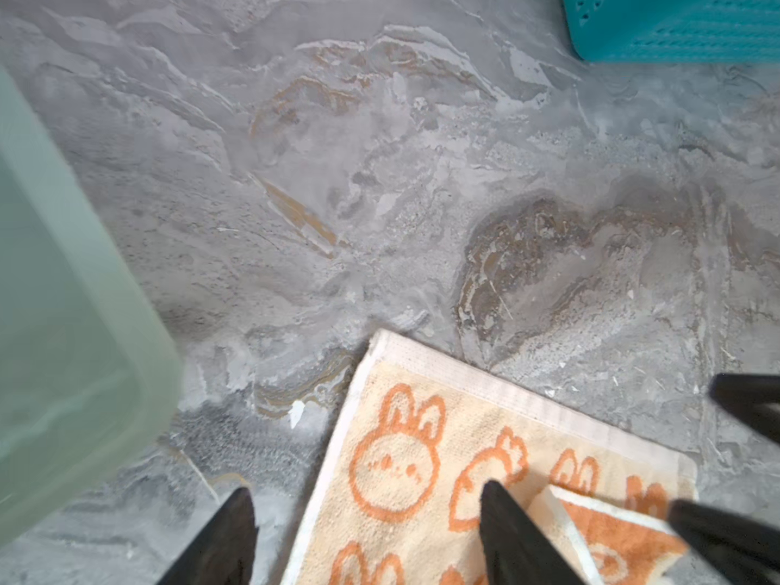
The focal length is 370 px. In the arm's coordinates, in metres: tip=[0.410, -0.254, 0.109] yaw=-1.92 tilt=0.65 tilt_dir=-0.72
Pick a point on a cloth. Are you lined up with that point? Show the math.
Cloth: pixel (437, 427)
Going straight down, the gripper lands at: (311, 429)
Offset right in the image: about 0.071 m
Offset up in the image: about -0.003 m
Image right, in the arm's axes = (cos(yaw), sin(yaw)) = (cos(-1.92), sin(-1.92)) = (-0.342, -0.940)
Image up, in the arm's axes = (-sin(yaw), cos(yaw)) = (0.940, -0.342)
Move = offset right * image right + offset up * image up = 0.071 * (-0.342, -0.940) + (-0.003) * (0.940, -0.342) = (-0.027, -0.066) m
Goal = tip + move = (0.410, -0.254) + (-0.027, -0.066) = (0.383, -0.320) m
Distance to move = sqrt((-0.027)^2 + (-0.066)^2) = 0.071 m
Lined up (within 0.02 m)? 0.071 >= 0.02, so no
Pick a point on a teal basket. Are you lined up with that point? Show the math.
Teal basket: pixel (647, 10)
Going straight down, the gripper lands at: (311, 429)
Offset right in the image: about 0.176 m
Offset up in the image: about 0.214 m
Image right, in the arm's axes = (cos(yaw), sin(yaw)) = (cos(-1.92), sin(-1.92)) = (-0.342, -0.940)
Image up, in the arm's axes = (-sin(yaw), cos(yaw)) = (0.940, -0.342)
Move = offset right * image right + offset up * image up = 0.176 * (-0.342, -0.940) + 0.214 * (0.940, -0.342) = (0.141, -0.239) m
Goal = tip + move = (0.410, -0.254) + (0.141, -0.239) = (0.551, -0.493) m
Distance to move = sqrt(0.141^2 + (-0.239)^2) = 0.277 m
Lined up (within 0.02 m)? 0.277 >= 0.02, so no
